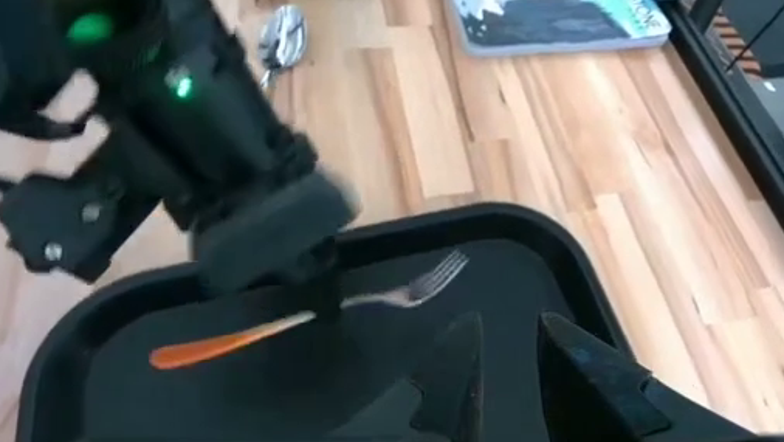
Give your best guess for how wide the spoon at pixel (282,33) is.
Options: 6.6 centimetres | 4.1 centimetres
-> 4.1 centimetres
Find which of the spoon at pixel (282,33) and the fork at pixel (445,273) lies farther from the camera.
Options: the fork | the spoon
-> the spoon
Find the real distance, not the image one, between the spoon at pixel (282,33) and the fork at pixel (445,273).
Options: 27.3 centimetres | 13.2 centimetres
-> 27.3 centimetres
